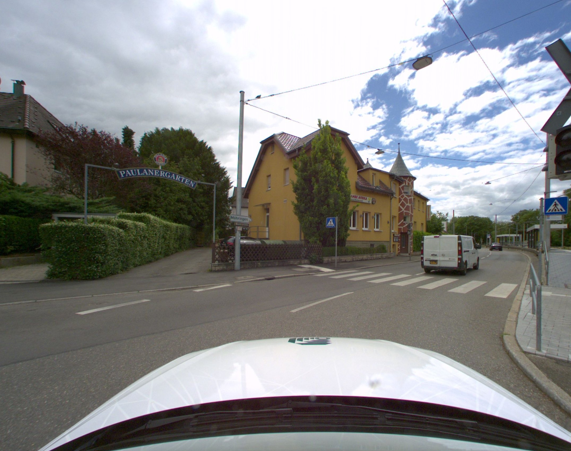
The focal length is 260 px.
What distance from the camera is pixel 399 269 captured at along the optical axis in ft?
47.0

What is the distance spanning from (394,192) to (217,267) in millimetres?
18085

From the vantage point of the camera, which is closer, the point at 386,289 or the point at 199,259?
the point at 386,289

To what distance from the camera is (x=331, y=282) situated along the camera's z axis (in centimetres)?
990

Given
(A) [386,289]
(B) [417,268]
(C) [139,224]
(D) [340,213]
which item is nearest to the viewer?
(A) [386,289]

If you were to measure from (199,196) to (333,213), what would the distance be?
727 inches

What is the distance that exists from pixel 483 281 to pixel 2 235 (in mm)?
19319

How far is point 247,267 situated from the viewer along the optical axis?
13.1m

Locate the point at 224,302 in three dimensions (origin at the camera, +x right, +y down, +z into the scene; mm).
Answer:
(-1542, 1971, 6715)

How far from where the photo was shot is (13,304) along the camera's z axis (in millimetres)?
6637

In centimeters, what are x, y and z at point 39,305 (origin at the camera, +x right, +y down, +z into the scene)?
(-583, 191, 654)

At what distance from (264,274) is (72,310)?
6.50m

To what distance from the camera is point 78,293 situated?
771cm

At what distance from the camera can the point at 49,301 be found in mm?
6969

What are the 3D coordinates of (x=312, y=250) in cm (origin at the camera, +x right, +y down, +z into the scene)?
(180, 159, 1627)

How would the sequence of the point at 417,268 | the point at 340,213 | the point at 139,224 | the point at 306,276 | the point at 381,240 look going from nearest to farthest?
the point at 306,276 < the point at 139,224 < the point at 417,268 < the point at 340,213 < the point at 381,240

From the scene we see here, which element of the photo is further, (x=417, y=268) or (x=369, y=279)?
(x=417, y=268)

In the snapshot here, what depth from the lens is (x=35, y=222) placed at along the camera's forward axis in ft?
42.4

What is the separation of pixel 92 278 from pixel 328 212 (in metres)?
11.8

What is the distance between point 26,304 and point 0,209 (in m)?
8.00

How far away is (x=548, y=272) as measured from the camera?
33.1 feet

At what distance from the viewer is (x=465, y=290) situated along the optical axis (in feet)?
25.5

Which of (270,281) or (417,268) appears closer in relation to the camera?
(270,281)
